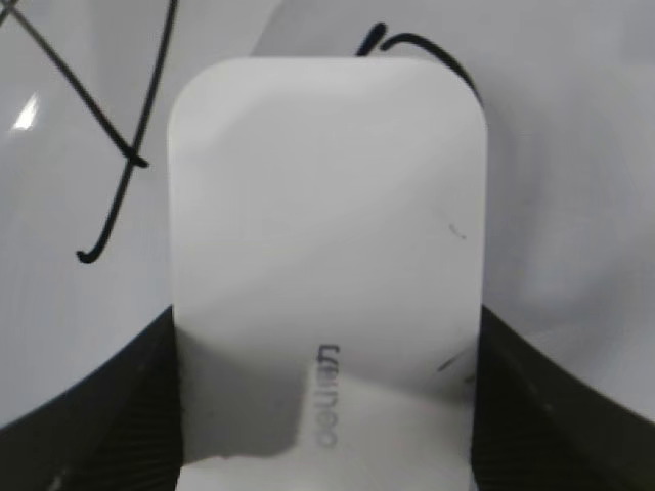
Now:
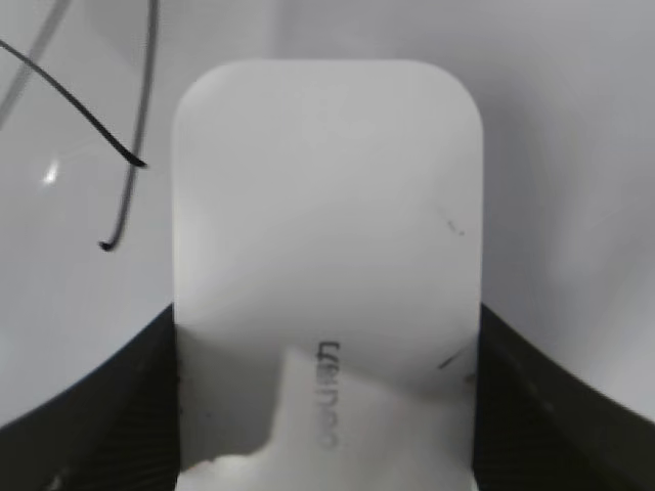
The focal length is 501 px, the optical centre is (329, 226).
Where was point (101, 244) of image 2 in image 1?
[79, 254]
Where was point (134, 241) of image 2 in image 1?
[121, 253]
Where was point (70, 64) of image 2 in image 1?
[74, 28]
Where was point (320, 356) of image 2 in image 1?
moved
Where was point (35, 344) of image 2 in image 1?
out of view
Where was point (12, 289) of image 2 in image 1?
out of view
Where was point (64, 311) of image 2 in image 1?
[25, 319]
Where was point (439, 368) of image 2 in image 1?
moved
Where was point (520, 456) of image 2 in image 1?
on the gripper
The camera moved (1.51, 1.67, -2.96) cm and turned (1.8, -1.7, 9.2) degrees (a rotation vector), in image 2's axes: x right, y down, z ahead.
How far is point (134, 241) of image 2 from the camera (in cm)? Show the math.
Same point in image 1: (121, 253)
Lens distortion: small
With the camera's turn undone = (121, 253) rotated by (-1.8, 1.7, -9.2) degrees = (146, 300)
Parallax in y = 300 - 241 = 59 px
Pixels from centre = 300 - 226 = 74 px
Depth = (focal length * move down - pixels from centre * move ahead) / parallax = (501 * 1.67 - 74 * (-2.96)) / 59 = (836.67 - (-219.04)) / 59 = 1055.71 / 59 = 17.9 cm
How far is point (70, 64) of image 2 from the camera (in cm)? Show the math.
Same point in image 1: (74, 28)
Lens distortion: small
With the camera's turn undone = (74, 28) rotated by (-1.8, 1.7, -9.2) degrees = (69, 90)
Parallax in y = 90 - 64 = 26 px
Pixels from centre = 90 - 226 = -136 px
Depth = (focal length * move down - pixels from centre * move ahead) / parallax = (501 * 1.67 - (-136) * (-2.96)) / 26 = (836.67 - 402.56) / 26 = 434.11 / 26 = 16.7 cm
